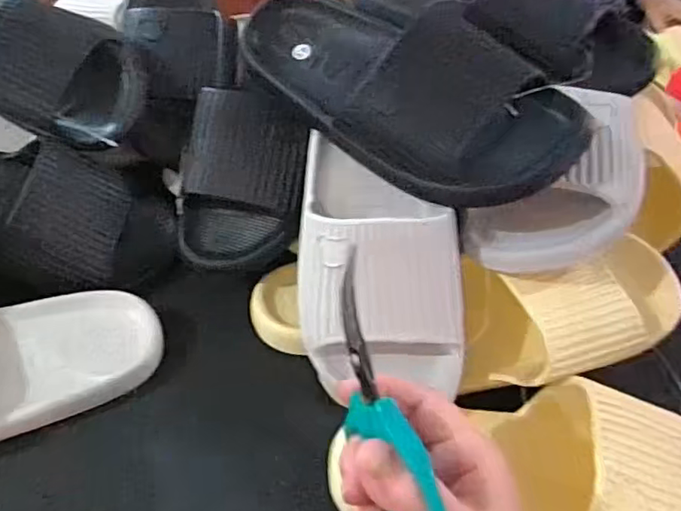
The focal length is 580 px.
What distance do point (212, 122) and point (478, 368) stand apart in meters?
0.271

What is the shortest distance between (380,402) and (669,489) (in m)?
0.184

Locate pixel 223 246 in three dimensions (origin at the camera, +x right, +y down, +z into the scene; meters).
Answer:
(-0.098, -0.008, 0.469)

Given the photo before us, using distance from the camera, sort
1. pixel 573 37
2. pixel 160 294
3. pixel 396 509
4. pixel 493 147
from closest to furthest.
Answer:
pixel 396 509 < pixel 493 147 < pixel 573 37 < pixel 160 294

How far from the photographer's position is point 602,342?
1.282ft

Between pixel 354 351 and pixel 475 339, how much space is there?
0.144m

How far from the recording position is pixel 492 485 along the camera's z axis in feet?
0.898

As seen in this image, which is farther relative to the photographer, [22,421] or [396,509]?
[22,421]

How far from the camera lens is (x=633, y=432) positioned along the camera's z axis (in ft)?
1.169

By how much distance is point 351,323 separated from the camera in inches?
11.07

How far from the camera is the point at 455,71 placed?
37.6cm

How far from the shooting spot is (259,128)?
45.4 cm

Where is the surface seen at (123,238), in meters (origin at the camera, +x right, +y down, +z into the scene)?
(-0.188, -0.016, 0.483)

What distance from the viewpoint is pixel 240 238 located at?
0.466m

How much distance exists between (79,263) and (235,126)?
174 mm

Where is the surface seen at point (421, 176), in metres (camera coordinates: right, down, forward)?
(0.049, -0.052, 0.377)

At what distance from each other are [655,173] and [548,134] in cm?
14.8

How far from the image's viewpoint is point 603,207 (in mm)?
374

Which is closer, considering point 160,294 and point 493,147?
point 493,147

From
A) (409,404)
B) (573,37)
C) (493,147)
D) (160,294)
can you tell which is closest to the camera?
(409,404)

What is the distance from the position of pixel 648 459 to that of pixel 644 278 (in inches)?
4.93

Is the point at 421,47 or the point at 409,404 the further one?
the point at 421,47

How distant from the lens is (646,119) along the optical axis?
0.479m
